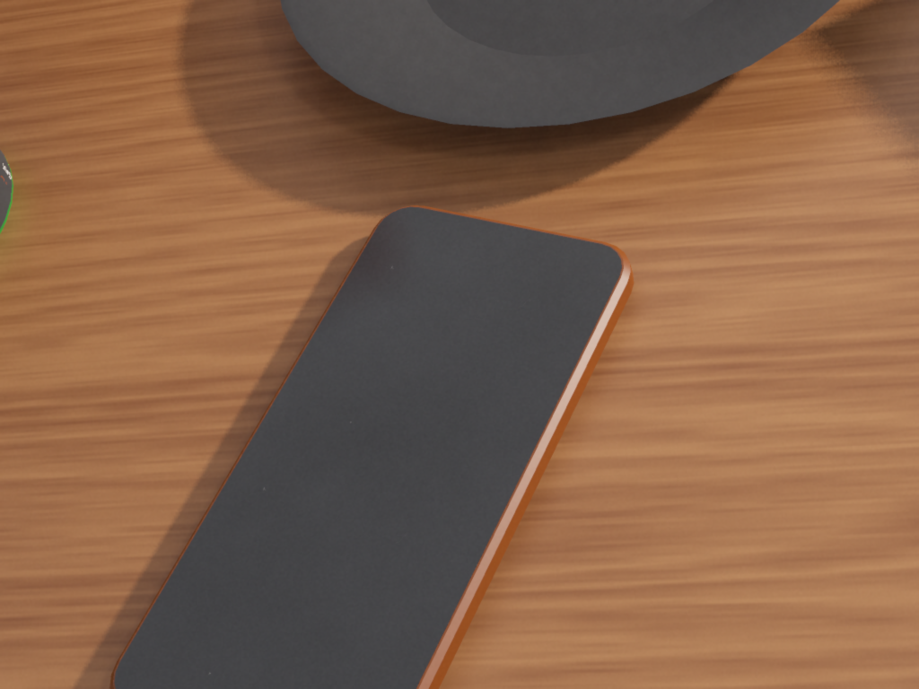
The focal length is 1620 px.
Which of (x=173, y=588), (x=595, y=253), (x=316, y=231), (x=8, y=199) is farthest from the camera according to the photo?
(x=8, y=199)

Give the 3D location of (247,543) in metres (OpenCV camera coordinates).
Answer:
(-0.052, 0.049, 0.399)

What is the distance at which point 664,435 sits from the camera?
39.6cm

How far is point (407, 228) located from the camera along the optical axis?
0.45 meters

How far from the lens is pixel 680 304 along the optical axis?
1.373 feet

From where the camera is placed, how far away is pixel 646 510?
385mm

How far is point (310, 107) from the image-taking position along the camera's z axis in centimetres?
50.0

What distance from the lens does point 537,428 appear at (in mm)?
397

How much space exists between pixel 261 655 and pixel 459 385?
0.275 feet

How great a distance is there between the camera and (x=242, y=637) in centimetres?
38.4

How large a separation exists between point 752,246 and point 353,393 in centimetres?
11.1

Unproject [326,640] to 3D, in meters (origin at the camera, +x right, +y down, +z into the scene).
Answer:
(-0.031, 0.069, 0.377)

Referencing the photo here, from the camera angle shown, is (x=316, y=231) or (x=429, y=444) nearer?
(x=429, y=444)

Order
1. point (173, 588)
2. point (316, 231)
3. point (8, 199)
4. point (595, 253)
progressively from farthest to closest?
point (8, 199)
point (316, 231)
point (595, 253)
point (173, 588)

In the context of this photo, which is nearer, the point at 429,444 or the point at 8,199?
the point at 429,444

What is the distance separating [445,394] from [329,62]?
0.12 metres

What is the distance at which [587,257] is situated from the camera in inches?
16.73

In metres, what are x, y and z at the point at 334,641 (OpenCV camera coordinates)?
(-0.029, 0.069, 0.377)

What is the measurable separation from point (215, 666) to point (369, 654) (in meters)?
0.04

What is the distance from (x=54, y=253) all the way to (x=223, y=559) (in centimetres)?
13.9

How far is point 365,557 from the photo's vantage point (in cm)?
38.8

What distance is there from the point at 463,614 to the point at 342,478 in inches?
2.02

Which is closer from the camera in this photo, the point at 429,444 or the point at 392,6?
the point at 429,444
